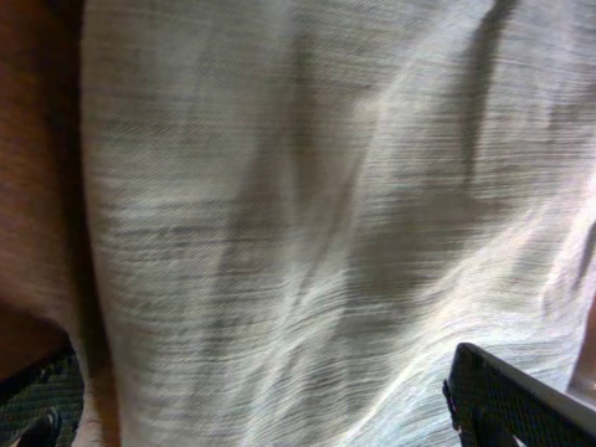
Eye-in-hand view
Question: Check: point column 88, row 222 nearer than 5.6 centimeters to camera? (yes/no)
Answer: No

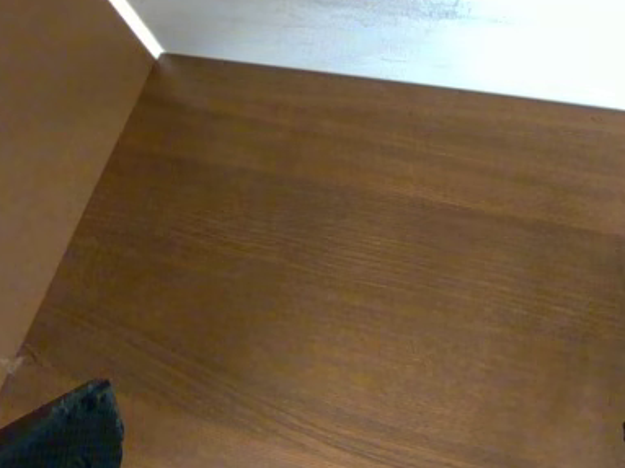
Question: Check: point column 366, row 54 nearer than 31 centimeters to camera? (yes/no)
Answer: No

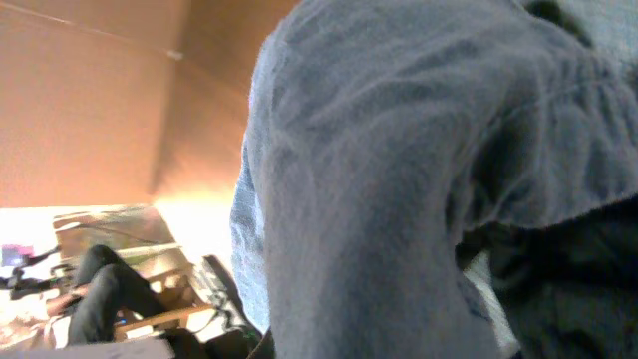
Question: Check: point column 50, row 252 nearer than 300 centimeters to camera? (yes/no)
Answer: Yes

